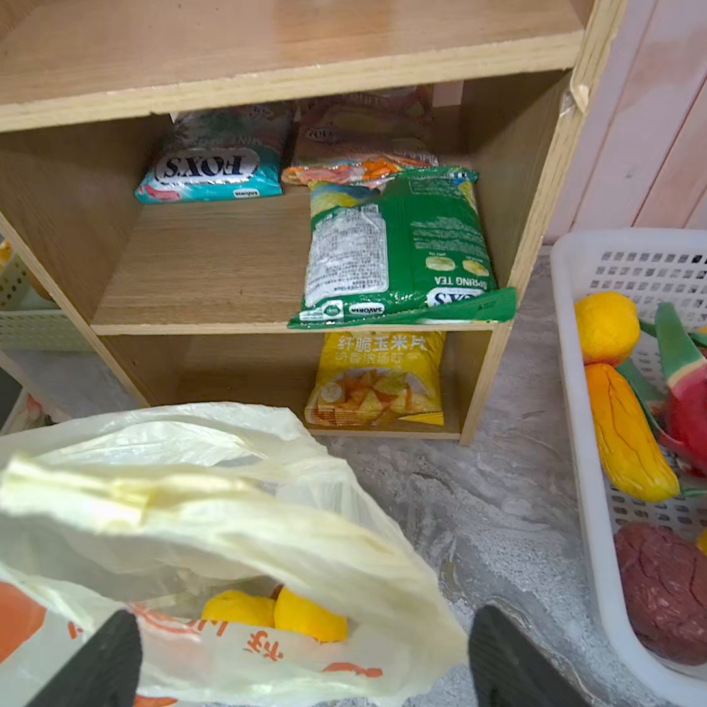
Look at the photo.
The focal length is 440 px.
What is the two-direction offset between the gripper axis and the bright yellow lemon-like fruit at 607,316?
The alignment correction needed for the bright yellow lemon-like fruit at 607,316 in the gripper's frame is 11.0in to the right and 1.5in down.
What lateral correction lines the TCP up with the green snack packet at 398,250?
Measured left/right from the fingertips, the green snack packet at 398,250 sits 2.6in to the right.
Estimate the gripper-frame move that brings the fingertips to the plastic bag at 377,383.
The fingertips will meet the plastic bag at 377,383 after a gripper-frame move of 3.1in to the right, 4.1in down and 12.5in forward.
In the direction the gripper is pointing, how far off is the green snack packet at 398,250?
In the gripper's forward direction, the gap from the tips to the green snack packet at 398,250 measures 8.8in.
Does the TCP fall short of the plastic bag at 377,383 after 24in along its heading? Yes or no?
No.
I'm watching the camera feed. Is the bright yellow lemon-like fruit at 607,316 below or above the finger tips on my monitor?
In the photo, the bright yellow lemon-like fruit at 607,316 is above the finger tips.
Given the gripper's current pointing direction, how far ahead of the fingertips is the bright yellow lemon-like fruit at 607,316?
Along where the gripper points, the separation between its tips and the bright yellow lemon-like fruit at 607,316 is 12.2in.
